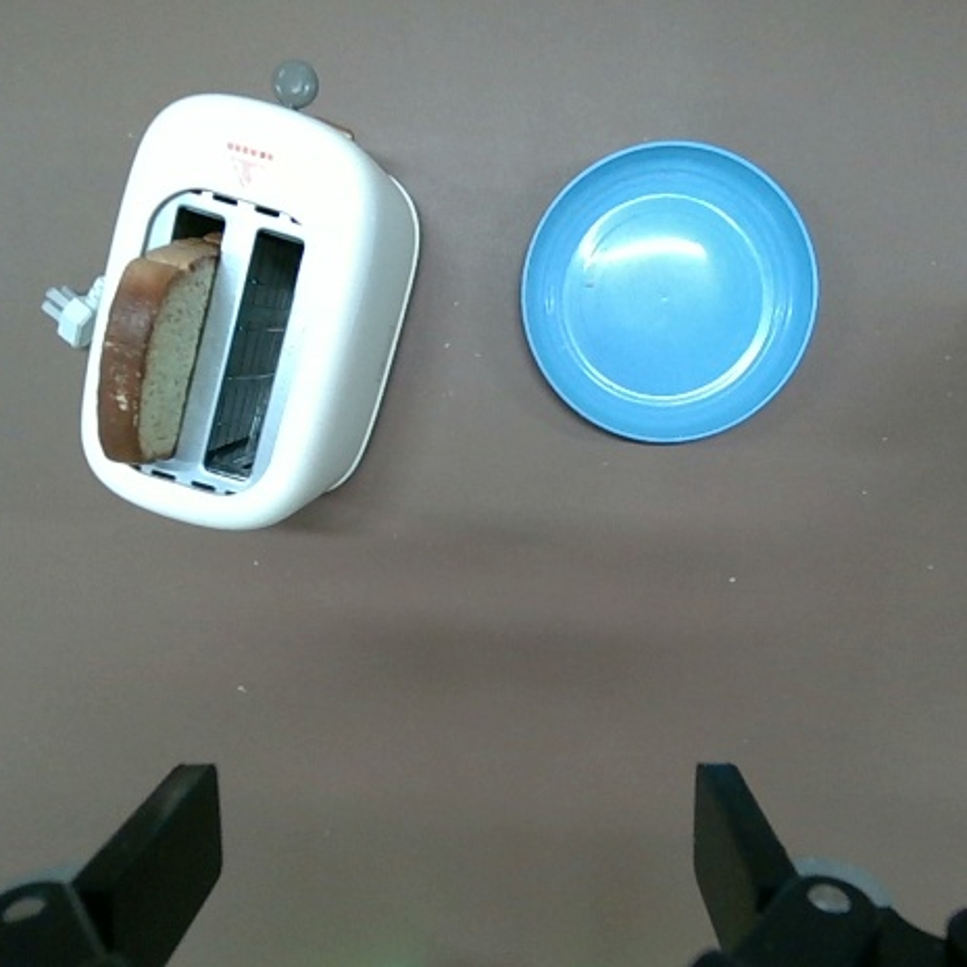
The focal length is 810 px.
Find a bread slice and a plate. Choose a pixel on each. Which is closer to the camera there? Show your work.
Bread slice: pixel (155, 326), depth ~ 35.5 cm
Plate: pixel (667, 269), depth ~ 55.4 cm
Compare the depths: 35.5 < 55.4
Answer: bread slice
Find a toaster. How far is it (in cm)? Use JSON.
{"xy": [317, 226], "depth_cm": 40.4}
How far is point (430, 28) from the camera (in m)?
0.538
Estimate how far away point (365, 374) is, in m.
0.492
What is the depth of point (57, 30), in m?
0.541
